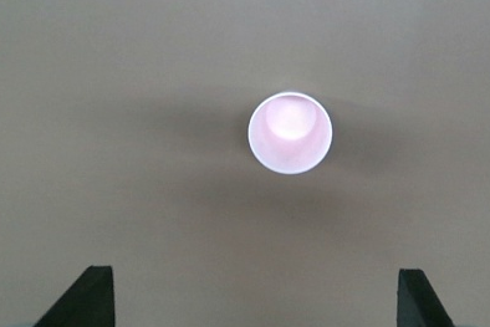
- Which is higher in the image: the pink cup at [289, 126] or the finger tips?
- In the image, the pink cup at [289, 126] appears higher than the finger tips.
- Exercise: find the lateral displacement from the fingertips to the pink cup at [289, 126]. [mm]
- Something like 10mm right.
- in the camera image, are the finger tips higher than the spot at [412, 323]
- Yes.
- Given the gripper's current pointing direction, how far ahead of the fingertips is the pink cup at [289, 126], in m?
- 0.358m forward.
